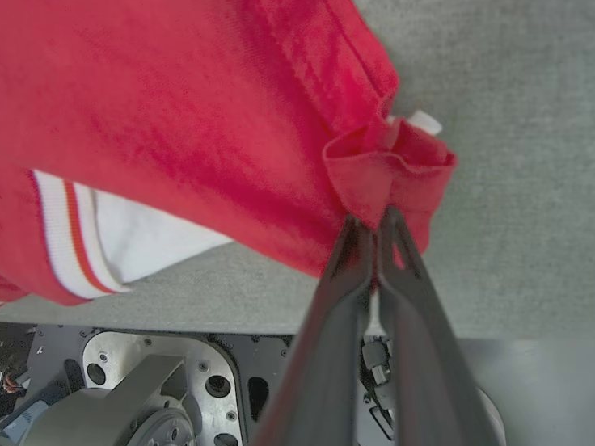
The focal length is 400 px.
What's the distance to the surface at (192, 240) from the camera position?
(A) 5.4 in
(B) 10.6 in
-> A
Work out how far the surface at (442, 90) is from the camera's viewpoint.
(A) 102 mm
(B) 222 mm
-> A
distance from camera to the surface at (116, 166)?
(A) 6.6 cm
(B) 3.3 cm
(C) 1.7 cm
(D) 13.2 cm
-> D
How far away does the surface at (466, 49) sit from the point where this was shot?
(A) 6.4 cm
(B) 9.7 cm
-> B
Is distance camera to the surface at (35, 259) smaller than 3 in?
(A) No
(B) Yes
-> A
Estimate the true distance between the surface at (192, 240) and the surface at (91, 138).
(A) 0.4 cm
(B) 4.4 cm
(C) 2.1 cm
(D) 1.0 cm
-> B
